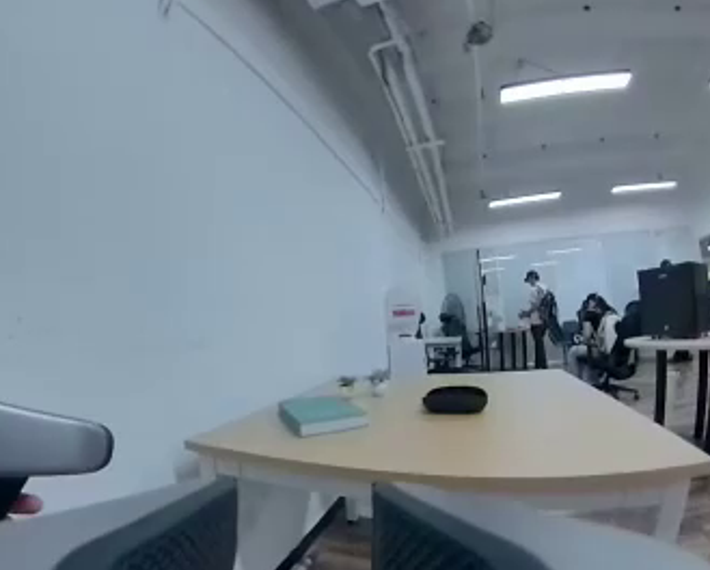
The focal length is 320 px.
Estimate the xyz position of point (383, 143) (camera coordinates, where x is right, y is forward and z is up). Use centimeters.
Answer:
(35.8, 378.7, 168.1)

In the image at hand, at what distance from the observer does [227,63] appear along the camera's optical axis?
44.77 inches

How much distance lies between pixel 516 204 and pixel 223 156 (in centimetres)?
560.4

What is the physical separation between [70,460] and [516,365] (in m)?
5.86

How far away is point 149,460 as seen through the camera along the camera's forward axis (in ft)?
1.94

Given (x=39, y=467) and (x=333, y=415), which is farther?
(x=333, y=415)

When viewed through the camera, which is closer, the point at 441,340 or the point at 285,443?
the point at 285,443

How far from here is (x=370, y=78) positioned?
10.060ft

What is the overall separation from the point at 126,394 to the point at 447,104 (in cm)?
446.9

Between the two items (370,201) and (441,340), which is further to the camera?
(441,340)

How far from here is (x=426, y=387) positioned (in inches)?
45.43

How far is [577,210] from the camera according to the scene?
5188 millimetres

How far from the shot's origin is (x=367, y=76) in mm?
3036

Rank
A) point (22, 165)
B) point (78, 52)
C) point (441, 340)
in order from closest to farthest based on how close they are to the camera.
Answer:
point (22, 165) → point (78, 52) → point (441, 340)

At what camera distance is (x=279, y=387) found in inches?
45.67

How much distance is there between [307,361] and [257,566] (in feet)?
2.78

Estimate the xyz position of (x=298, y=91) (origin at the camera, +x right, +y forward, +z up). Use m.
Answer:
(-0.301, 1.782, 1.152)

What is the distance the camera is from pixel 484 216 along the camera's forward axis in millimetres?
5663

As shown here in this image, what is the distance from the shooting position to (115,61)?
2.110 feet

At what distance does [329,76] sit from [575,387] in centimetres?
257.9

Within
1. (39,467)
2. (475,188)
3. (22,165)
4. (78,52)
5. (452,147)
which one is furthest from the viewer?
(475,188)

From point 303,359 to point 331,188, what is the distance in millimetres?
1136

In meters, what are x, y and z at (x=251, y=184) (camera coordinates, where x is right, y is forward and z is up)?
(-0.388, 1.189, 0.393)
